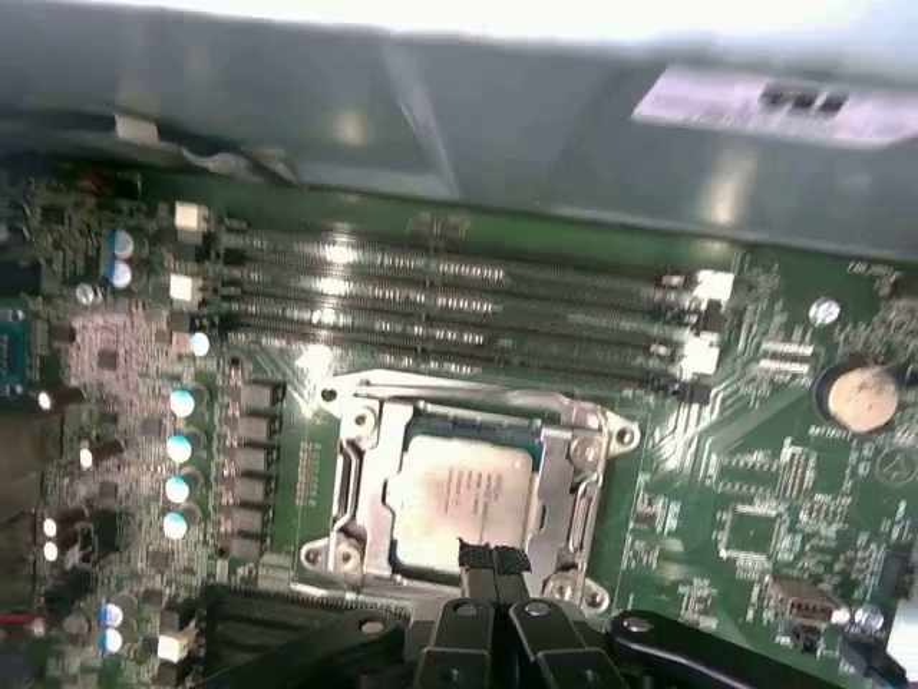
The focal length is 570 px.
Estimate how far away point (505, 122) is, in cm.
8.4
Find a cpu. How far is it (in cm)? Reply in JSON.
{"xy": [456, 495], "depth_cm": 17.8}
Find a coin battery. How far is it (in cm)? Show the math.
Position in the image: (858, 395)
Edge pixels: (839, 423), (889, 374)
Size in the image = √((889 − 839)² + (423 − 374)²) = 70 px
True size ≈ 2.1 cm
Distance from the camera = focal length × true size / size in the image = 570 × 2.1 / 70 = 17.1 cm
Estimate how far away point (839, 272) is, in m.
0.169
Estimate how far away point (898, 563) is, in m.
0.180
